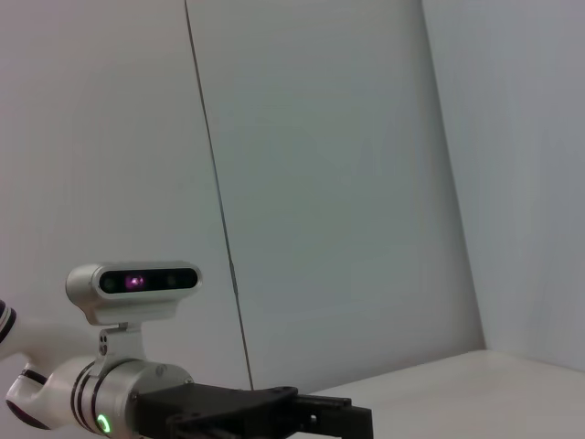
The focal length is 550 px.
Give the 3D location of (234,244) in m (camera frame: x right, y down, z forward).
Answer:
(-0.091, 0.034, 0.787)

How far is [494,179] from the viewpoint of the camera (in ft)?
2.540

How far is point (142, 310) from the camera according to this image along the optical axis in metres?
0.405

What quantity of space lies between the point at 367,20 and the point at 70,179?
19.36 inches

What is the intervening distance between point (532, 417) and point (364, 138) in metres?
0.443

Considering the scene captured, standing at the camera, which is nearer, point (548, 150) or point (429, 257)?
point (548, 150)

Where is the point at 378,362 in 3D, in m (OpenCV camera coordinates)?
(0.121, 0.214, 0.838)

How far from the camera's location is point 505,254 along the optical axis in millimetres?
784

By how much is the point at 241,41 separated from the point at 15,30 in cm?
29.5

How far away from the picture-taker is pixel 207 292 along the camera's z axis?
775 mm

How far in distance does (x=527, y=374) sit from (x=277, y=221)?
1.292 ft

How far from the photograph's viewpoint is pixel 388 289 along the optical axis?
2.781ft

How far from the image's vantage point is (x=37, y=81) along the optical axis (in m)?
0.730

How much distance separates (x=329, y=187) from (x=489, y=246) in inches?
9.81

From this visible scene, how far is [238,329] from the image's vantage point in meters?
0.784

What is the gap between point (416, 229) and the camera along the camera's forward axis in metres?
0.863

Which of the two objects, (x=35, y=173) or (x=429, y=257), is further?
(x=429, y=257)

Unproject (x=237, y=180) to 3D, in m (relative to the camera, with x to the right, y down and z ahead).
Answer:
(-0.088, -0.058, 0.791)

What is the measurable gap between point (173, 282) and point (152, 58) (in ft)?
1.501

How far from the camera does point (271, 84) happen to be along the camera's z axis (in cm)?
80.9
